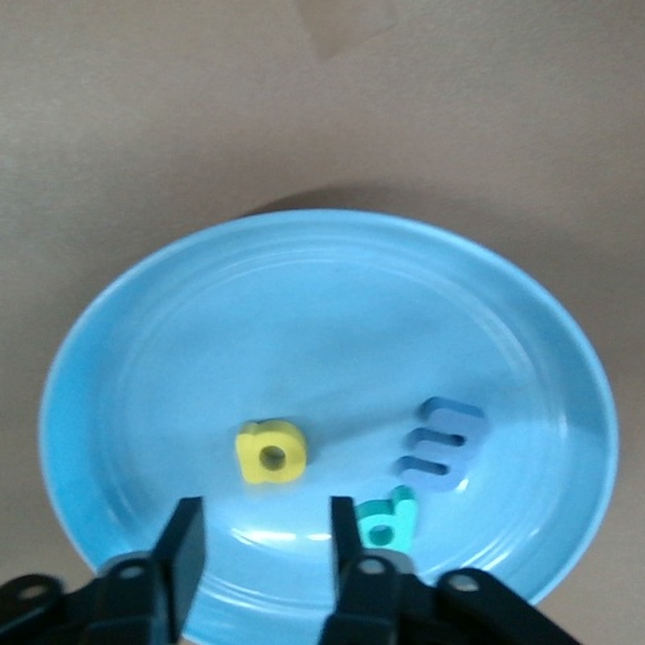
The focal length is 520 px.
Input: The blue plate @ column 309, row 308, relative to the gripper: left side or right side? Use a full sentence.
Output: To bring the tool in line with the blue plate, nudge it right.
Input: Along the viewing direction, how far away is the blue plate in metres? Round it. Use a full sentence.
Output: Looking through the camera, the blue plate is about 0.17 m away.
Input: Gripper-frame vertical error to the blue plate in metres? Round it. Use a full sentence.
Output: To bring the jaws onto the blue plate vertically in the wrist view, the gripper should travel 0.07 m up.
